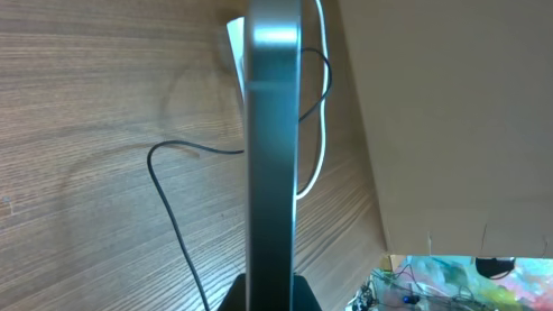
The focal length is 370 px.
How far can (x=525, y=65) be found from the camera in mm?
703

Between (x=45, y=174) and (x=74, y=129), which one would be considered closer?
(x=45, y=174)

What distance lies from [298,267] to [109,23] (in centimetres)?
47.4

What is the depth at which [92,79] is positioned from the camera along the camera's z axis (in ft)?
1.264

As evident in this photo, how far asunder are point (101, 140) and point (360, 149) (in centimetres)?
63.0

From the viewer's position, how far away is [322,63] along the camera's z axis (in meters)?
0.777

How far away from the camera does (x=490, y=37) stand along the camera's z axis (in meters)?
0.723

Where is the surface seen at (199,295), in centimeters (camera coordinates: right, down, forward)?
(-10.0, 18.1, 46.2)

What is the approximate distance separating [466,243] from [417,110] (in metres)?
0.331

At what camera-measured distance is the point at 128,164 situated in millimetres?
406

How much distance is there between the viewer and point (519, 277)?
2.003m

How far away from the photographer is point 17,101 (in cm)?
32.8

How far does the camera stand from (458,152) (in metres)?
0.806

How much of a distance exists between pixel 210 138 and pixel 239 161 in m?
0.063

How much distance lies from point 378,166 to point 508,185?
280 millimetres

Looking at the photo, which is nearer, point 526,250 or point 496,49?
point 496,49

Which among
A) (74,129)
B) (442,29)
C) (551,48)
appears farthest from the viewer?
(442,29)

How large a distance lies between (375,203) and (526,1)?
519 mm

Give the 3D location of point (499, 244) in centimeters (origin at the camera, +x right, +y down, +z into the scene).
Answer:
(50.0, 19.9, 81.0)

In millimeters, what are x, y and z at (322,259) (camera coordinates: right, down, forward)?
(89, 202, 700)

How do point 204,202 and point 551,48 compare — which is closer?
point 204,202

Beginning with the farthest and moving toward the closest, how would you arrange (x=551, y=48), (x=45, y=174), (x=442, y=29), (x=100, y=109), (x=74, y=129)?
(x=442, y=29), (x=551, y=48), (x=100, y=109), (x=74, y=129), (x=45, y=174)

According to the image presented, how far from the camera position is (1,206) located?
309 millimetres
